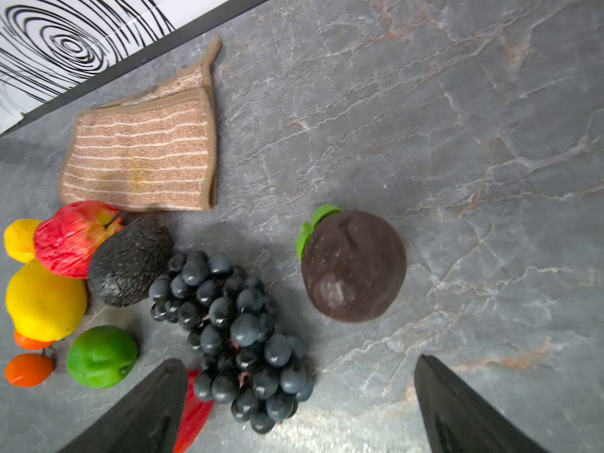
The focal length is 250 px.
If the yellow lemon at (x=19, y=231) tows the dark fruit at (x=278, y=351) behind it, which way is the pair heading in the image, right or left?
left
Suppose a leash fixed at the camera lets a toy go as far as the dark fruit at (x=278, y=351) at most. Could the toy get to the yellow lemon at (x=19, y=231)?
no
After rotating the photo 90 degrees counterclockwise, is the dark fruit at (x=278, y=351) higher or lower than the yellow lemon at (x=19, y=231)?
higher
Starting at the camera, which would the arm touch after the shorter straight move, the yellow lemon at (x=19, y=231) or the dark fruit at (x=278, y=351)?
the dark fruit
